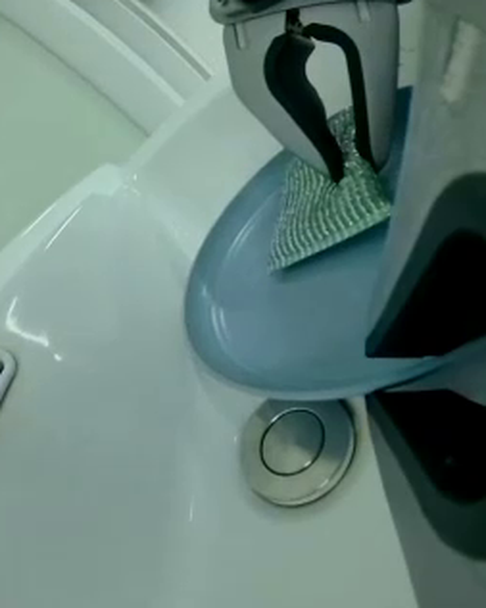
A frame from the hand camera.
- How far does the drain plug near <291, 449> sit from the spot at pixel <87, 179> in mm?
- 480 millimeters.
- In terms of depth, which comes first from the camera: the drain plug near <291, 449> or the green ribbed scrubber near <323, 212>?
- The drain plug.
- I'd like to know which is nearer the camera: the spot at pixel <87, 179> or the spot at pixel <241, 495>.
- The spot at pixel <241, 495>.
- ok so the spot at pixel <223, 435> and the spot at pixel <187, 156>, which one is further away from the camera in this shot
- The spot at pixel <187, 156>.
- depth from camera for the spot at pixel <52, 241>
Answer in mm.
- 194 millimeters.
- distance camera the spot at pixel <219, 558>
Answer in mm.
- 96 millimeters.
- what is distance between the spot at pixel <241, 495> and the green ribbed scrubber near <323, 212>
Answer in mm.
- 166 millimeters.
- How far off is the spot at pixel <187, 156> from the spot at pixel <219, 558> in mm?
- 347 millimeters.
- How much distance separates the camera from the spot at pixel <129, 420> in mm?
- 142 millimeters.
